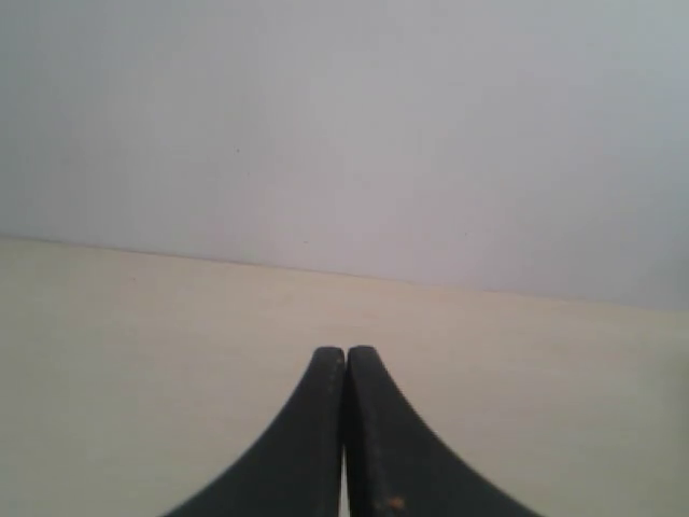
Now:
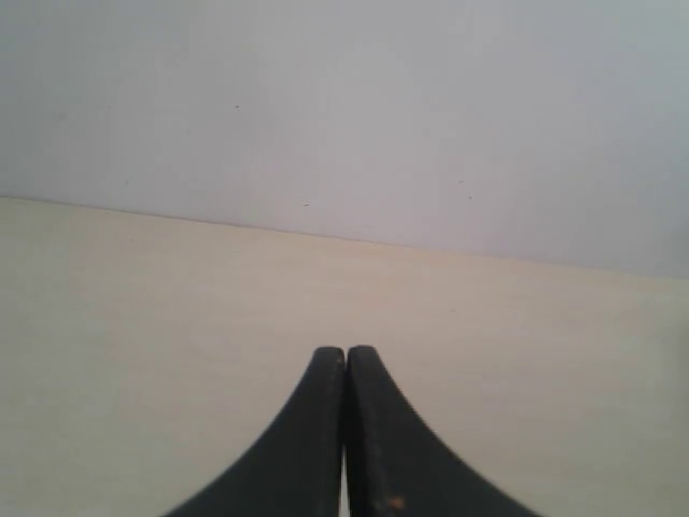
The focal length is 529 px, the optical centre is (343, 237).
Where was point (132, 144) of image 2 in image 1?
[138, 186]
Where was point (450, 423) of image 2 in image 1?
hidden
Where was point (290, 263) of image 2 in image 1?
[291, 300]
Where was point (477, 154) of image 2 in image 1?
[473, 191]
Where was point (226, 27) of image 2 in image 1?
[229, 74]
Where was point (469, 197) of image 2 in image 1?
[467, 233]
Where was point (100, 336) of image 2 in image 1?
[105, 378]
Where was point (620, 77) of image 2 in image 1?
[610, 117]
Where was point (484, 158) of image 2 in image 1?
[481, 196]
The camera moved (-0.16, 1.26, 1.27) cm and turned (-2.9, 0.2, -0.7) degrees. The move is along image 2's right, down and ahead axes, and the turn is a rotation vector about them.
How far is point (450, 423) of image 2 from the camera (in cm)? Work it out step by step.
Match in image 1: hidden, so can't triangulate
Estimated depth ≈ 43.1 cm
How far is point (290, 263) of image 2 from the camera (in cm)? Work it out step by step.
Match in image 1: (291, 300)
Lens distortion: small
Corrected for the turn = (291, 300) rotated by (2.9, -0.2, 0.7) degrees = (289, 272)
Shift in y = 272 - 263 = 9 px, too small to triangulate
Estimated depth ≈ 63.5 cm
